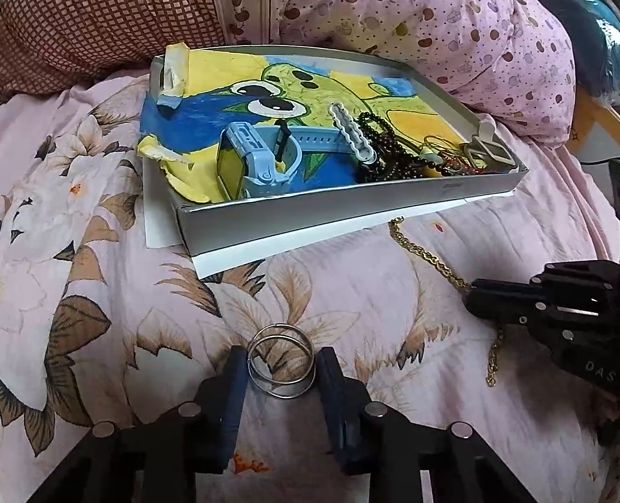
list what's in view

A shallow grey tray with a light blue watch, dark beads and other small accessories, plus silver rings, a gold chain, black grippers, pillows and a floral bedspread.

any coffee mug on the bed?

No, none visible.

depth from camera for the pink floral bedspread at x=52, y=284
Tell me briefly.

About 0.097 m from the camera.

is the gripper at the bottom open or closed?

It's partly open, with its jaw tips on either side of the silver rings.

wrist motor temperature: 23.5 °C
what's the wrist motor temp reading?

The wrist motor temperature reads 23.5 °C.

